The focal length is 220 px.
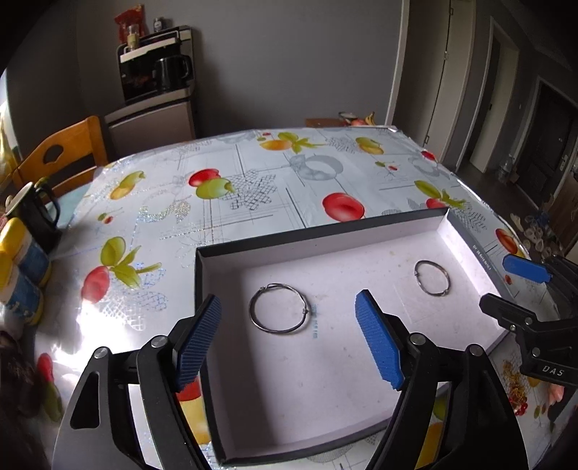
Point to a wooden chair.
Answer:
(61, 156)

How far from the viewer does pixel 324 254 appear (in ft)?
0.731

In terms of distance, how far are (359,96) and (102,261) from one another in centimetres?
155.2

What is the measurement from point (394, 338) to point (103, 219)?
389 mm

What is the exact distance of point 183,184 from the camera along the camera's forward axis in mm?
312

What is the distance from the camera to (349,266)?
21.4 centimetres

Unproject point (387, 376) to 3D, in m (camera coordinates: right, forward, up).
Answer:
(0.038, 0.067, -0.052)

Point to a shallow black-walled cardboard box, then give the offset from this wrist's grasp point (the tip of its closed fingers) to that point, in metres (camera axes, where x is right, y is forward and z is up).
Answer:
(318, 231), offset (0.027, 0.071, 0.041)

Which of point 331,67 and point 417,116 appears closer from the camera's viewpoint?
point 331,67

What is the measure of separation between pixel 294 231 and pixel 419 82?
229.6 cm

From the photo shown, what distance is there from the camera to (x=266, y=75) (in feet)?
3.223

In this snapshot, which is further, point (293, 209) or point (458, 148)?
point (458, 148)

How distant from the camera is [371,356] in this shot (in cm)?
15.5

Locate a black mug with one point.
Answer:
[34, 213]

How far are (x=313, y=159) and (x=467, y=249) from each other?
0.278 metres

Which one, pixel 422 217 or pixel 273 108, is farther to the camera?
pixel 273 108

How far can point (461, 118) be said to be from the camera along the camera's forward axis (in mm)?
1436

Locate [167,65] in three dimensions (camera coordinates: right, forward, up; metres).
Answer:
(-0.559, 0.665, 0.793)

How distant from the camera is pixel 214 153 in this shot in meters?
0.377

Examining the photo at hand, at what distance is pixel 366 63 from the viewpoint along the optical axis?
1017 mm
